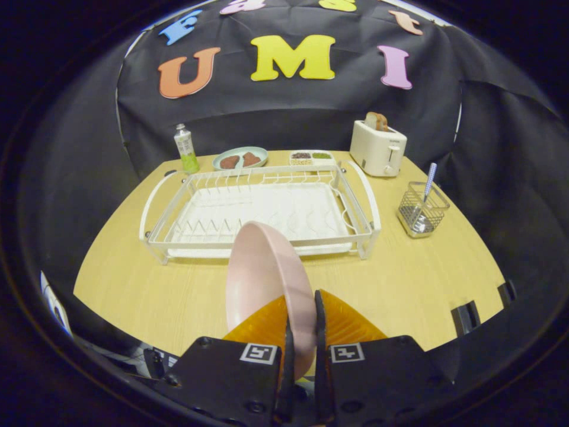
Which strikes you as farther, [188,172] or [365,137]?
[188,172]

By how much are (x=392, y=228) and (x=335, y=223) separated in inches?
5.27

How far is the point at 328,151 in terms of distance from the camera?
0.706 m

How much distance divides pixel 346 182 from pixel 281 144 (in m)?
0.488

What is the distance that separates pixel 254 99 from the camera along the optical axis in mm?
641

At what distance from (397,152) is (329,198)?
0.907 feet

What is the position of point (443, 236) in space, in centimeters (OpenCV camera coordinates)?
(37.9, 6.3, 33.7)

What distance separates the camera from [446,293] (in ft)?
0.725

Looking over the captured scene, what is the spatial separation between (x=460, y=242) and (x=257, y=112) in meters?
0.870

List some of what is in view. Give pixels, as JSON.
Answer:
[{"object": "plate", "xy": [262, 279]}]

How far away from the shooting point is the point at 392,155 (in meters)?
0.476

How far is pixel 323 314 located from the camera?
0.102m

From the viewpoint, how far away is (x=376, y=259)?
12.29 inches

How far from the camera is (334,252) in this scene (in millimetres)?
314

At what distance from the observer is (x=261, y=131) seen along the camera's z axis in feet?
2.438

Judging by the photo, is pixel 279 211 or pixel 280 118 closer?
pixel 279 211

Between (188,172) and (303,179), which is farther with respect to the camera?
(188,172)

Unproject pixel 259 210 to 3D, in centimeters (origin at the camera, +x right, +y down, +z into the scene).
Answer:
(-5.7, -0.7, 42.9)
